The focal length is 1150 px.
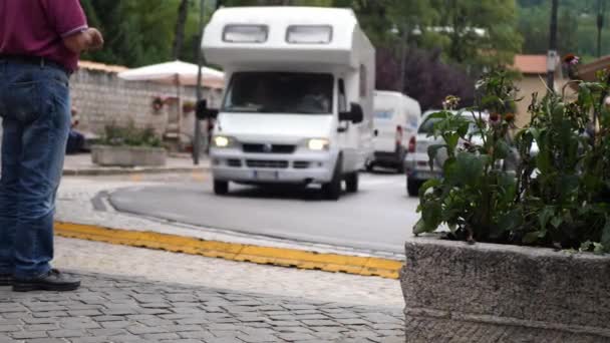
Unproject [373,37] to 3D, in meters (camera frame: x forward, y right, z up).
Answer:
(60.59, 3.62, 7.05)

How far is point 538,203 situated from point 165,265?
3738 millimetres

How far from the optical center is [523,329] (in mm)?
4301

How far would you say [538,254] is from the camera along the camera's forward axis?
14.0 feet

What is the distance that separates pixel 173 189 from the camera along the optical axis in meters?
18.1

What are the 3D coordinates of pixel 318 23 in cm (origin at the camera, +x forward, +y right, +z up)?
(1739, 20, 224)

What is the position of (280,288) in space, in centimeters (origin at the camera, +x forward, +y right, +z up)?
(691, -15, -70)

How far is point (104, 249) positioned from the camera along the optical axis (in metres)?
8.62

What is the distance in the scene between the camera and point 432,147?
15.6 ft

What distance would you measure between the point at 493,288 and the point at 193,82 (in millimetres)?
31514

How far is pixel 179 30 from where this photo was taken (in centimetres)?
5925

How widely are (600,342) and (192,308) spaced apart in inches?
78.8

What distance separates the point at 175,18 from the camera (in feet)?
234

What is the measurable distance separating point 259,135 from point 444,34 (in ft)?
188

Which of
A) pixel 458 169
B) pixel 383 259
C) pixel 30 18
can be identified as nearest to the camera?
pixel 458 169

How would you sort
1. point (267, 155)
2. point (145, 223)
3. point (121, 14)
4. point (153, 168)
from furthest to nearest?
point (121, 14), point (153, 168), point (267, 155), point (145, 223)

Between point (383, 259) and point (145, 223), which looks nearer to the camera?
point (383, 259)

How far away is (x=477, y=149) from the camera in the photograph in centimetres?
473

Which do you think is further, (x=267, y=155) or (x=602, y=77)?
(x=267, y=155)

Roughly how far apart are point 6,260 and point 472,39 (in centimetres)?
6991

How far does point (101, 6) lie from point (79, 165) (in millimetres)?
30884

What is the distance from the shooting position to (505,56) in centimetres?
7325

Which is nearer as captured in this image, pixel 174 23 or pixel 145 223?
pixel 145 223
